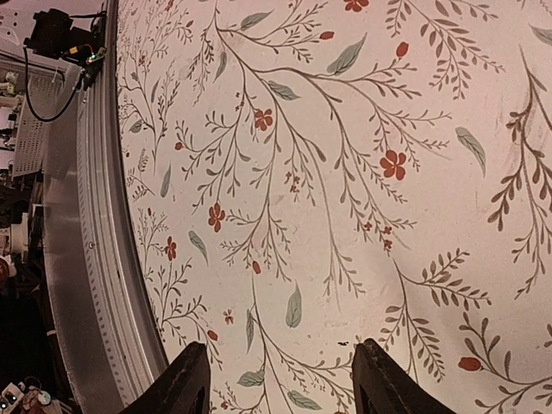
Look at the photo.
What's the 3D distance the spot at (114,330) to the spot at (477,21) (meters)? 0.433
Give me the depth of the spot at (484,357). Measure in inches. 3.8
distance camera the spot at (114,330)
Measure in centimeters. 29.8
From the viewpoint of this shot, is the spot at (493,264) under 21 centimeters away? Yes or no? yes
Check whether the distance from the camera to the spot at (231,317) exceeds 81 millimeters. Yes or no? yes
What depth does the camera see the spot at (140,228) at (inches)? 10.5
